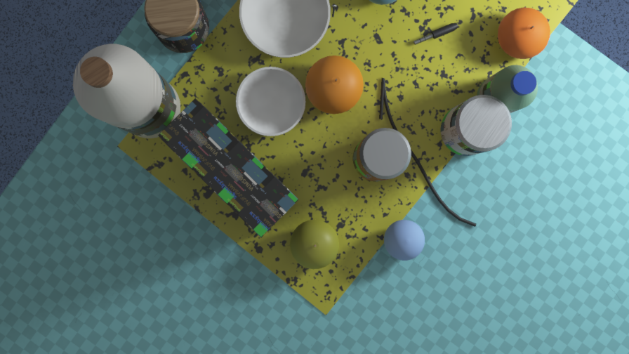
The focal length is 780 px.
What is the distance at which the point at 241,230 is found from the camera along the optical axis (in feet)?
3.633

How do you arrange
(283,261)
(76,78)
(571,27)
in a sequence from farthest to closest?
(571,27)
(283,261)
(76,78)

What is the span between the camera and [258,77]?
1102 millimetres

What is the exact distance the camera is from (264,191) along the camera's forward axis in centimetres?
91.2

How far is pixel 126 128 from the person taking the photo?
3.160 ft

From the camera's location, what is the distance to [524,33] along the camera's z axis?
3.487 ft

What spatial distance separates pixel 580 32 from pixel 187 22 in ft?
3.616

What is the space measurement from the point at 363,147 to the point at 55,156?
1.453 ft

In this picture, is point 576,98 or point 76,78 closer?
point 76,78

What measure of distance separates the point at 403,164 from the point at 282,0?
30.9 centimetres

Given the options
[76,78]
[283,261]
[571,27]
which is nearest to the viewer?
[76,78]

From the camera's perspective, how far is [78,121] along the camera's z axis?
1107 mm

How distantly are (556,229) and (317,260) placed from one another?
13.93 inches

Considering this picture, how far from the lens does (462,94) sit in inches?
44.21

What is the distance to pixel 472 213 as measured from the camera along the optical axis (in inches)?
44.09

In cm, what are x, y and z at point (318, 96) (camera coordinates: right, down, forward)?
(0.5, -10.9, 105.4)

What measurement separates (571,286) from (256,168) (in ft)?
1.680

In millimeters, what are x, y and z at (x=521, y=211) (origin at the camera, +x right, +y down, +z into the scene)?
(298, 50, 1122)

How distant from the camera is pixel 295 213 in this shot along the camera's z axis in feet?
3.643

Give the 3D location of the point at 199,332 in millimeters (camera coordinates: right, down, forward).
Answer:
(-164, 220, 1103)

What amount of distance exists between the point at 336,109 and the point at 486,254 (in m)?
0.303

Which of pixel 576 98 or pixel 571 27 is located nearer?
pixel 576 98

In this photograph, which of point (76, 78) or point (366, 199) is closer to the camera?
point (76, 78)
